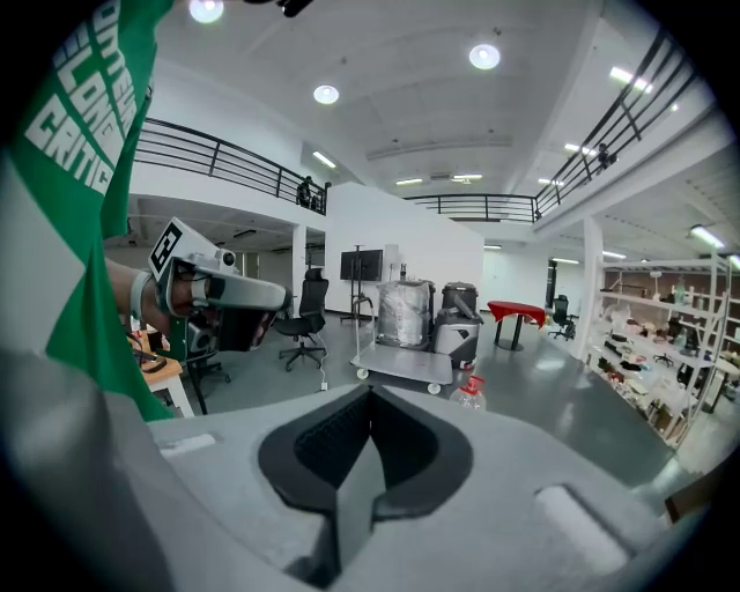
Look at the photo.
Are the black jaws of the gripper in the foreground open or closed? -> Closed at the tips
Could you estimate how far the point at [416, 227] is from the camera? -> 3.64 meters
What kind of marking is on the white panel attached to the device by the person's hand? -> It has a black-and-white square marker with a blocky pattern.
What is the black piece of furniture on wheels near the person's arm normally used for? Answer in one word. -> Sitting
